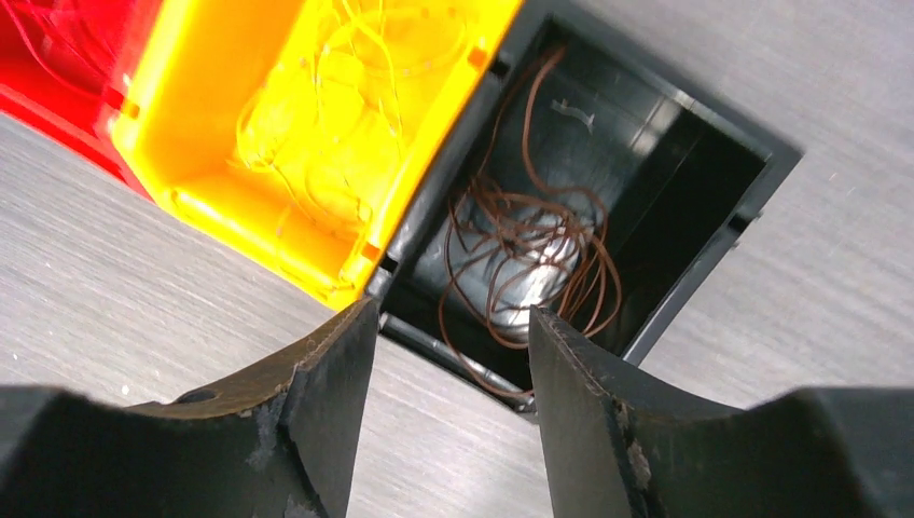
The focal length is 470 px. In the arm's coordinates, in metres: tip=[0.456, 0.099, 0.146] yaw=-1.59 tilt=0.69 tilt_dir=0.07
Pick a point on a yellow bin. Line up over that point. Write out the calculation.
Yellow bin: at (296, 96)
Where the gripper would land: (472, 245)
Error right in the picture ≈ -0.098 m
Error up in the picture ≈ 0.084 m
Picture right, in the arm's axes = (cos(yaw), sin(yaw)) = (cos(-1.59), sin(-1.59)) = (-0.019, -1.000)
Picture up, in the arm's axes = (-sin(yaw), cos(yaw)) = (1.000, -0.019)
Move = error right · picture right + error up · picture up = -0.098 · (-0.019, -1.000) + 0.084 · (1.000, -0.019) = (0.086, 0.096) m
Goal = tip + move = (0.456, 0.099) + (0.086, 0.096) = (0.542, 0.195) m
Length of the move = √(0.086² + 0.096²) = 0.129 m
Lined up before moving (within 0.02 m)? 0.129 ≥ 0.02, so no
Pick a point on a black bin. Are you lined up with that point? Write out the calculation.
Black bin: at (636, 137)
Where the gripper would land: (472, 245)
Error right in the picture ≈ 0.089 m
Error up in the picture ≈ 0.062 m
Picture right, in the arm's axes = (cos(yaw), sin(yaw)) = (cos(-1.59), sin(-1.59)) = (-0.019, -1.000)
Picture up, in the arm's axes = (-sin(yaw), cos(yaw)) = (1.000, -0.019)
Move = error right · picture right + error up · picture up = 0.089 · (-0.019, -1.000) + 0.062 · (1.000, -0.019) = (0.060, -0.090) m
Goal = tip + move = (0.456, 0.099) + (0.060, -0.090) = (0.516, 0.009) m
Length of the move = √(0.060² + (-0.090)²) = 0.108 m
Lined up (within 0.02 m)? 0.108 ≥ 0.02, so no
